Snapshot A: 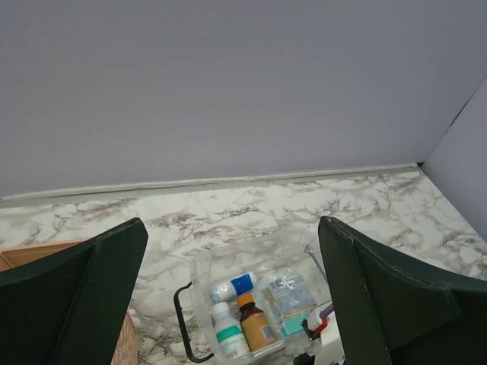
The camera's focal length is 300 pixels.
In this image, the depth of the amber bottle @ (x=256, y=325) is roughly 467 millimetres.
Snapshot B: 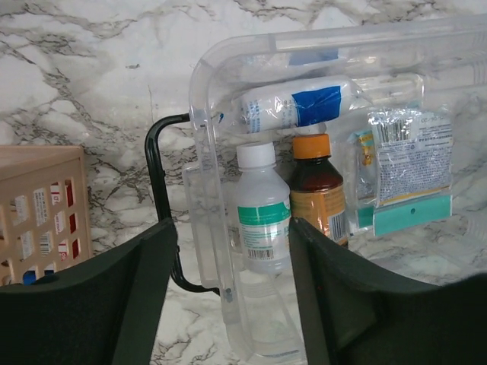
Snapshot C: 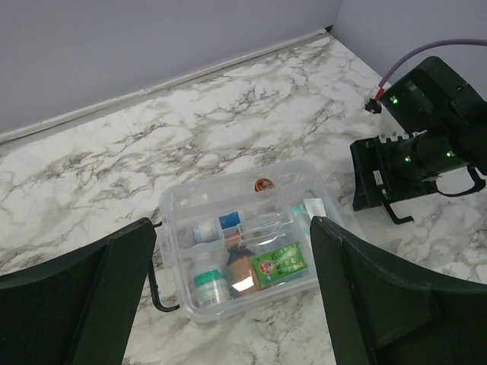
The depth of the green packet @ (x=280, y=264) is 331 millimetres.
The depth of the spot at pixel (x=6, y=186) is 477 millimetres.
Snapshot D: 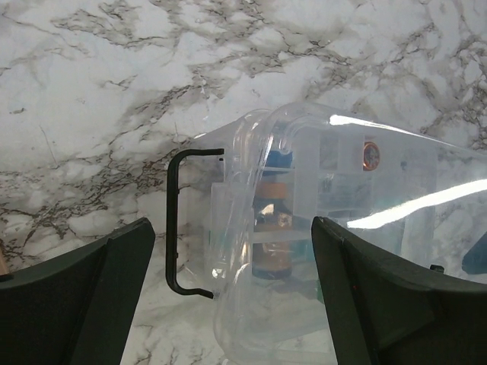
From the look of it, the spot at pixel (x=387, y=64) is 429 millimetres from the camera.
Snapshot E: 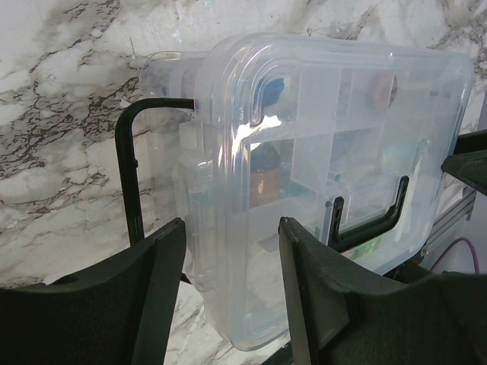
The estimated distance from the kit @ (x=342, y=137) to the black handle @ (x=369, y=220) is 75 millimetres.
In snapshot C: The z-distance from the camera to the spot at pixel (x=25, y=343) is 63 millimetres.
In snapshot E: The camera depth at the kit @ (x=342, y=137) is 151 millimetres.
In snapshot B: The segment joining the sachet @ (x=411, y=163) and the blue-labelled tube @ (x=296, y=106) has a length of 100 millimetres.
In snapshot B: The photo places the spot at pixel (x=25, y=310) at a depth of 47 millimetres.
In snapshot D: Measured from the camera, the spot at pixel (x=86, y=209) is 262 millimetres away.
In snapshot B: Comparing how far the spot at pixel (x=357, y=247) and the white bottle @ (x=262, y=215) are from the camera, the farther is the spot at pixel (x=357, y=247).
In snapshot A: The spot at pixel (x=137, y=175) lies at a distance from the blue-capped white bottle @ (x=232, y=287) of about 345 millimetres.
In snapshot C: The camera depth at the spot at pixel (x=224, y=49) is 674 millimetres.
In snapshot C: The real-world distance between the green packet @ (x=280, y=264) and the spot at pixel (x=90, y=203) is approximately 330 millimetres.
